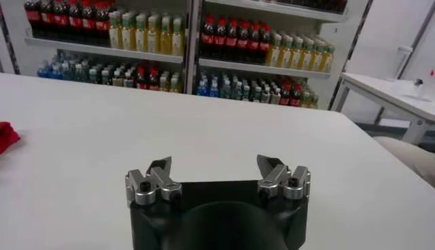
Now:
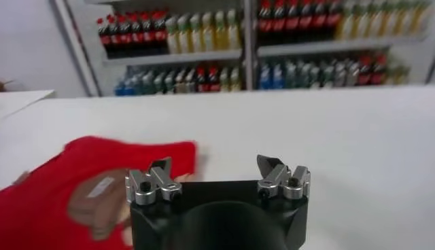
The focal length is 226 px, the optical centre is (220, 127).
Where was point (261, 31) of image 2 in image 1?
[204, 43]
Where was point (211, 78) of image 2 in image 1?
[151, 78]
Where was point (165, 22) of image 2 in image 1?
[109, 14]
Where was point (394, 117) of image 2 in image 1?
[284, 128]
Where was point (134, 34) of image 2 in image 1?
[70, 17]
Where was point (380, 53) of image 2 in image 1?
[298, 82]
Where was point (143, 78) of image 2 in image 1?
[76, 66]
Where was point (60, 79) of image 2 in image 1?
out of view
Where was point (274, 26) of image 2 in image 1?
[216, 41]
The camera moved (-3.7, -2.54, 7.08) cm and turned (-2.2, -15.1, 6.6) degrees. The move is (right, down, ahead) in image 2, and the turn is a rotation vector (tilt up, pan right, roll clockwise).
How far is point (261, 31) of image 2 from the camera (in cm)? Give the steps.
Same point in image 1: (204, 43)
Lens distortion: small
Corrected for the turn = (204, 43) rotated by (2.2, 15.1, -6.6) degrees = (254, 31)
Disparity in x = 254 - 261 = -7 px, too small to triangulate
Depth: about 126.7 cm
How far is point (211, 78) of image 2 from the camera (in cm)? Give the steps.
Same point in image 1: (151, 78)
Lens distortion: small
Corrected for the turn = (151, 78) rotated by (2.2, 15.1, -6.6) degrees = (207, 76)
Disparity in x = 207 - 211 = -4 px, too small to triangulate
Depth: about 142.2 cm
